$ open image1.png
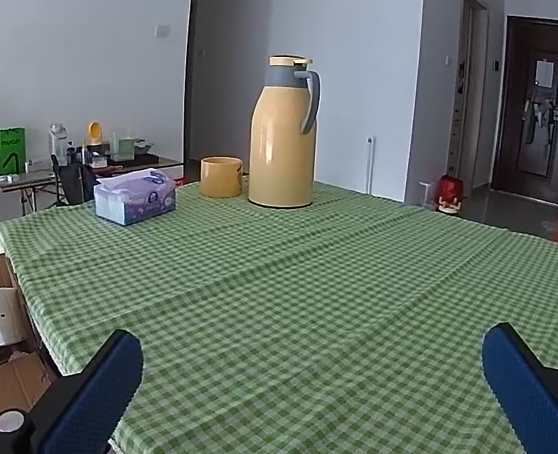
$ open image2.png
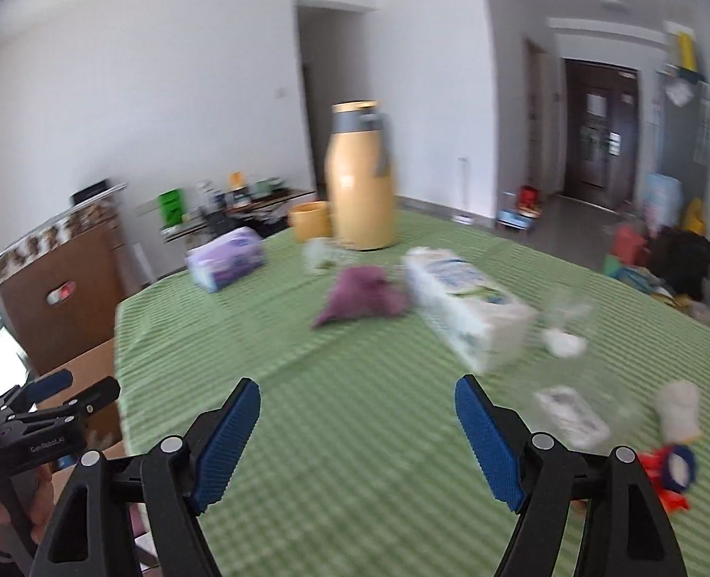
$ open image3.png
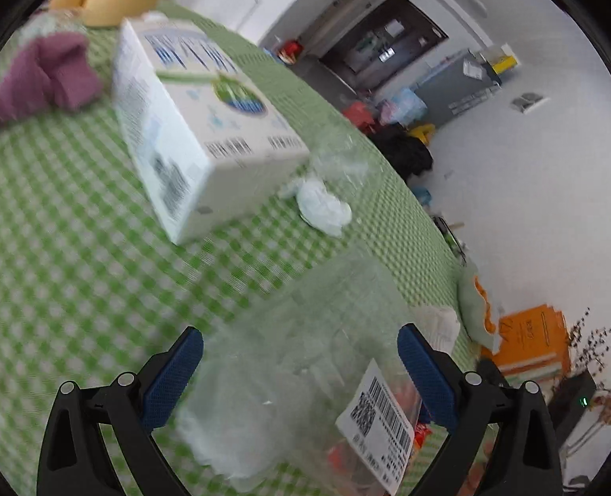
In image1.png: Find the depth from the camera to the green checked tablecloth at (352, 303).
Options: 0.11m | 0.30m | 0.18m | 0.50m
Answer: 0.50m
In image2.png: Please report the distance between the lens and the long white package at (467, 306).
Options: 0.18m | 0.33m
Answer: 0.33m
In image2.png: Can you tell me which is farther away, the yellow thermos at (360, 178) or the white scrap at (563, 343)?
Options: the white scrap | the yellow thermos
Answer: the yellow thermos
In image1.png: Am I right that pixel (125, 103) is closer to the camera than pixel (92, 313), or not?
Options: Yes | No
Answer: No
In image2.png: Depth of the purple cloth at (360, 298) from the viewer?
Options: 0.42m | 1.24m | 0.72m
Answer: 0.42m
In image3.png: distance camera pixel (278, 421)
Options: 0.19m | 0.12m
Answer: 0.12m
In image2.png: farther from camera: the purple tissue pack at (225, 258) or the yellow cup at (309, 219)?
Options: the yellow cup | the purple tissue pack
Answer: the yellow cup
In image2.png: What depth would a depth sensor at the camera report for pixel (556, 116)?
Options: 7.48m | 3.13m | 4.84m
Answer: 3.13m
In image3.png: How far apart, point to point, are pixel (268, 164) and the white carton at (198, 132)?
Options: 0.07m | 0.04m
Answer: 0.04m
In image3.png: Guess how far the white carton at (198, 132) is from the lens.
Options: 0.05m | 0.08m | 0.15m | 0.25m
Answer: 0.08m
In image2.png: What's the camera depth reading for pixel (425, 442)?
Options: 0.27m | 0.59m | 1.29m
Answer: 0.27m
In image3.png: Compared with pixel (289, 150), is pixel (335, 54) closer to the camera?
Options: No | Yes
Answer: No
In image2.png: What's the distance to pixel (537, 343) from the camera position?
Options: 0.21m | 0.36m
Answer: 0.36m
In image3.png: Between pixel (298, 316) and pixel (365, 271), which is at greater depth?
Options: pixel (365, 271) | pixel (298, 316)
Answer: pixel (365, 271)
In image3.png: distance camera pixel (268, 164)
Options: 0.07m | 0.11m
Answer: 0.11m
